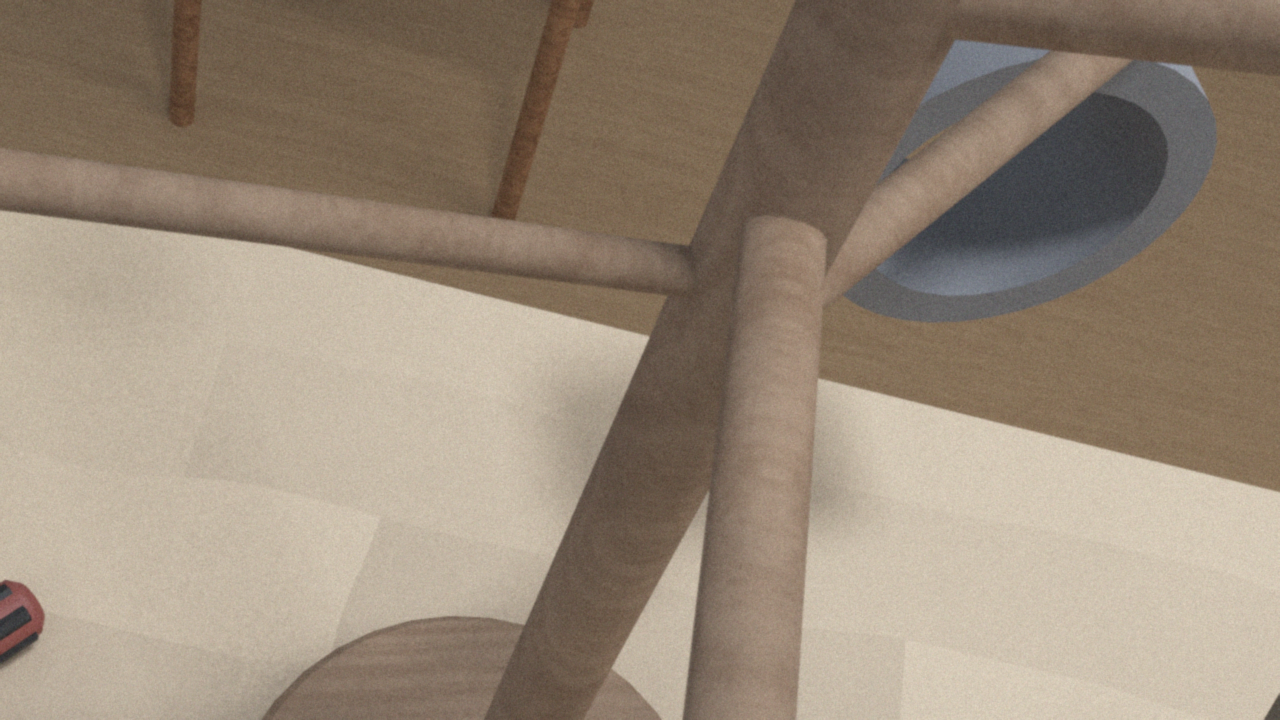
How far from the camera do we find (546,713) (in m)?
0.387

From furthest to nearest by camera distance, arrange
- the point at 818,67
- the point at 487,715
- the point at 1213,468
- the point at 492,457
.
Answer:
the point at 1213,468 → the point at 492,457 → the point at 487,715 → the point at 818,67

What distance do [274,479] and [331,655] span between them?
0.238 ft

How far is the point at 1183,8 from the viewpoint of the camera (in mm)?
204

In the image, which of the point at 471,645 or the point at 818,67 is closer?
the point at 818,67

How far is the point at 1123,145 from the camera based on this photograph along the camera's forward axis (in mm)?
426

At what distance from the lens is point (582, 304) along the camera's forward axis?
1862 millimetres

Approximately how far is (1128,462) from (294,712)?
0.340 meters

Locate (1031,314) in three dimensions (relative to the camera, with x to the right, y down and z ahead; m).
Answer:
(0.482, -0.056, 2.035)

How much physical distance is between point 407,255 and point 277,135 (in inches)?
67.13

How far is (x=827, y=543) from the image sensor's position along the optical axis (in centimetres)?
58.7

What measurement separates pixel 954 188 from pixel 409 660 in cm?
26.0

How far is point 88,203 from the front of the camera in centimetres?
23.0

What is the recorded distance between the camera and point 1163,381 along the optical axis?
79.71 inches

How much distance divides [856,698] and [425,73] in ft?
5.140

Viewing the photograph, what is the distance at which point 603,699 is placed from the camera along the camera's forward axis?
0.514 meters

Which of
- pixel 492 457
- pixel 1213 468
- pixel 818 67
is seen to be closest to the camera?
pixel 818 67

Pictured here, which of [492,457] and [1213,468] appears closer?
[492,457]

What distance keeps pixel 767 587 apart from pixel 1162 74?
0.221m

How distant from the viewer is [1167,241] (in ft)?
7.147

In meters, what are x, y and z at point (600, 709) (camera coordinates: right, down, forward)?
(-0.012, 0.108, 0.512)

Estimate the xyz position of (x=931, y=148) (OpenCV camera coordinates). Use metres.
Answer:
(0.057, -0.041, 0.321)
